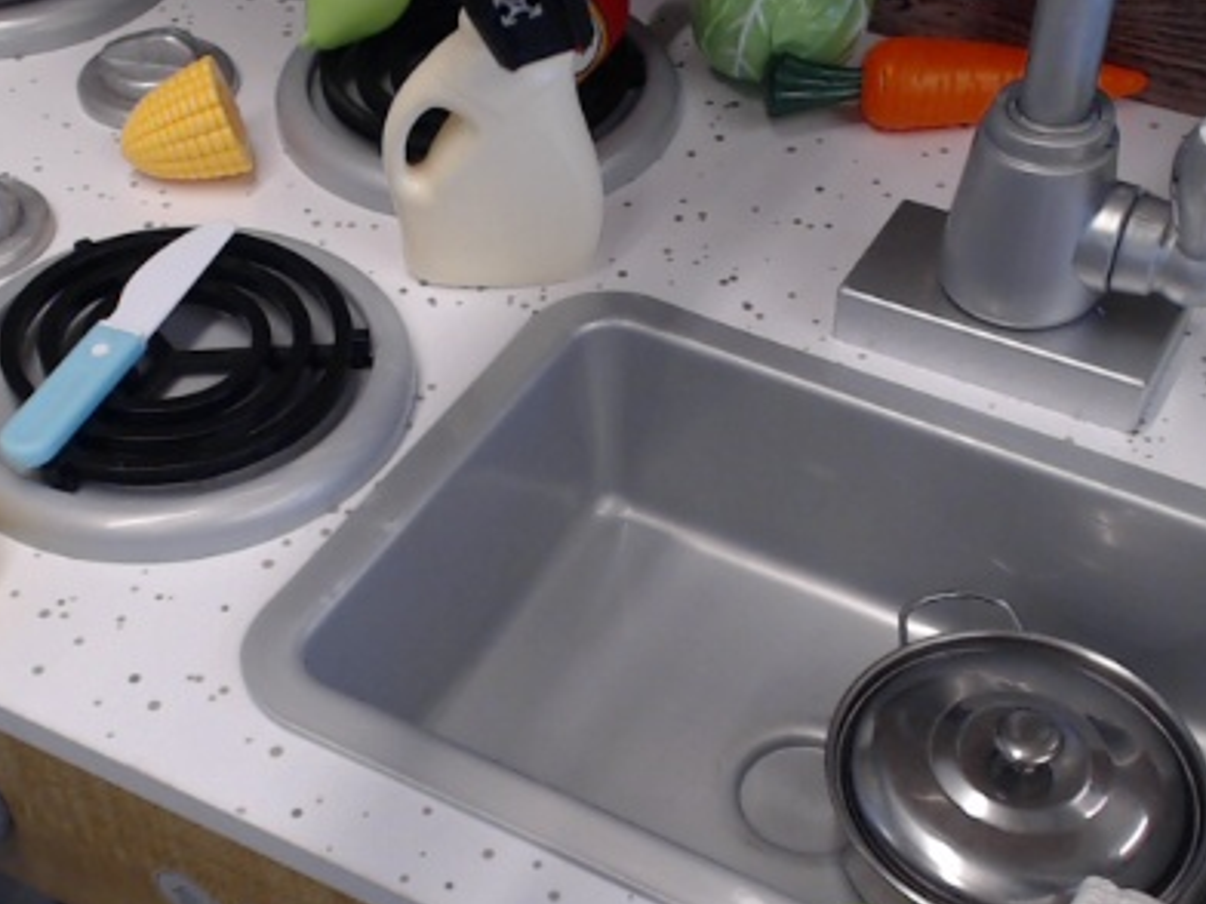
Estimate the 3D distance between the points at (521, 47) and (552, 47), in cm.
0.8
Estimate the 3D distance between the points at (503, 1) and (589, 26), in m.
0.038
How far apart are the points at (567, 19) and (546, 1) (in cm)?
0.9
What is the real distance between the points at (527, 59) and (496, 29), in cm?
2.2
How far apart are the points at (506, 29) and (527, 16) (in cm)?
0.7
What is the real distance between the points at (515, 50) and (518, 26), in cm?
0.9
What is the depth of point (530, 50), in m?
0.488
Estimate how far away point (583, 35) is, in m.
0.480
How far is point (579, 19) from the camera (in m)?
0.472
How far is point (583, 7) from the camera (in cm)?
47.0
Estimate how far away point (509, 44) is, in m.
0.482
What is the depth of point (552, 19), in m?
0.480
